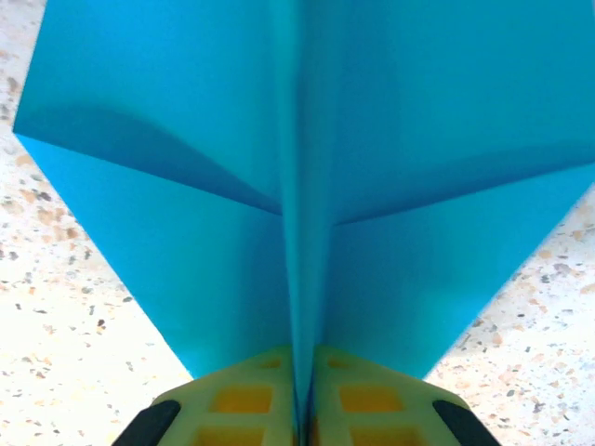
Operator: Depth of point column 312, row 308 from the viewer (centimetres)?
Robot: 8.4 cm
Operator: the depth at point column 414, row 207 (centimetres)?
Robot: 7.7 cm
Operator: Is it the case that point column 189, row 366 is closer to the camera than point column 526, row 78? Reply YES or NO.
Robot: NO
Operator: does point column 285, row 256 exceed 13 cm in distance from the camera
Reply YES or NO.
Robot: NO
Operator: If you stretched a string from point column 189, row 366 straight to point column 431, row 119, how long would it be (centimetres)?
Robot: 8.2 cm
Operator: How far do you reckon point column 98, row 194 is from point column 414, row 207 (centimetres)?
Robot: 6.8 cm
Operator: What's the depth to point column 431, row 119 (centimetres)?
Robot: 7.2 cm
